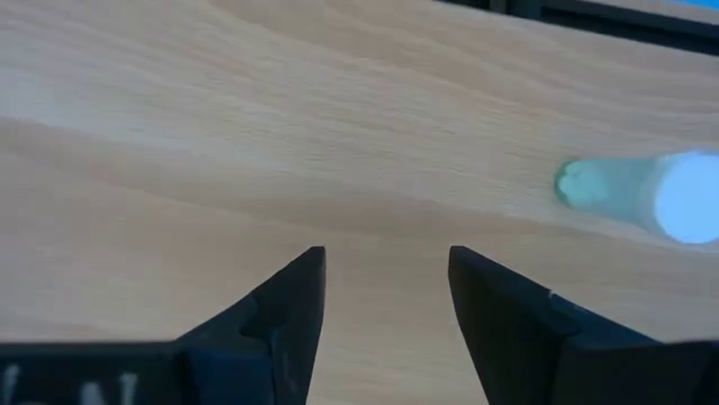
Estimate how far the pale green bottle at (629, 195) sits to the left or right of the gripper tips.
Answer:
Approximately 0.078 metres to the right.
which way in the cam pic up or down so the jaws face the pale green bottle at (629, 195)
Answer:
Shift up, then it points at the pale green bottle at (629, 195).
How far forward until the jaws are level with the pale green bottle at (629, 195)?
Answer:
Looks like 0.016 metres.
